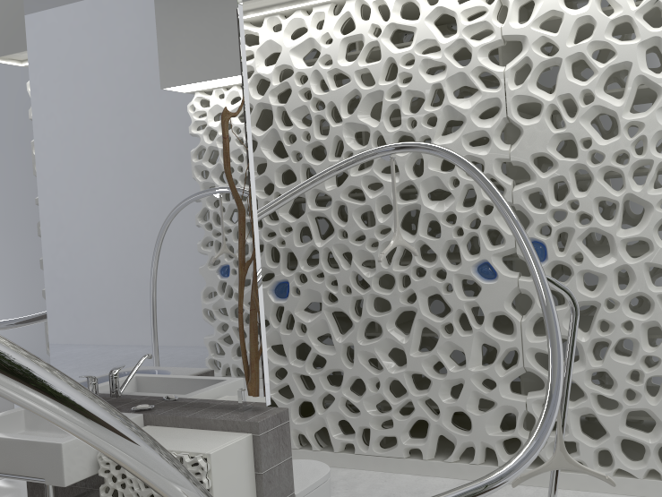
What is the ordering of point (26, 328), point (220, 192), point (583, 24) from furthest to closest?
point (26, 328), point (583, 24), point (220, 192)

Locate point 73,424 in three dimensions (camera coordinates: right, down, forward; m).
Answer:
(-0.33, 0.22, 1.03)

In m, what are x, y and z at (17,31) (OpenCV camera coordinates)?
(-2.38, -1.65, 6.09)

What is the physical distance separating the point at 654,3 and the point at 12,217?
8.34 metres

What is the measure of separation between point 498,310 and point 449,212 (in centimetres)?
67

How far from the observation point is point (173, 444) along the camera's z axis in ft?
9.02

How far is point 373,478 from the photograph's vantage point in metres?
5.14

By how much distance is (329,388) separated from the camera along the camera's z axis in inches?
214

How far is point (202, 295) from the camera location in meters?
3.04

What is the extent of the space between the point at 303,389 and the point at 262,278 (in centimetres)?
83

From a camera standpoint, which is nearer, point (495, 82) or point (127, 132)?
point (127, 132)

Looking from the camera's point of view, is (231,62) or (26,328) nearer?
(231,62)

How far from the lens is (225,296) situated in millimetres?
2987

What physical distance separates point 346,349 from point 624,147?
2223 millimetres

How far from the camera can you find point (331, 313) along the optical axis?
5420 mm

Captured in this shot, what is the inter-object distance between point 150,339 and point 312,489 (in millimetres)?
896

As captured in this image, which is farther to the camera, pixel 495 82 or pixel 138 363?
pixel 495 82

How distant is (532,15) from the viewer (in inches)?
181

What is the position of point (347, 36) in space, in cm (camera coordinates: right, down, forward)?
(11, -139, 517)

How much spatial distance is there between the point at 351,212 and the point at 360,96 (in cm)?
77

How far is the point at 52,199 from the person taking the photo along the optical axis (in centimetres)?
340

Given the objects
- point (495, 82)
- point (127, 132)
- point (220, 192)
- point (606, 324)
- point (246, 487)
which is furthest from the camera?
point (495, 82)

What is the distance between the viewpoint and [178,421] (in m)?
2.97
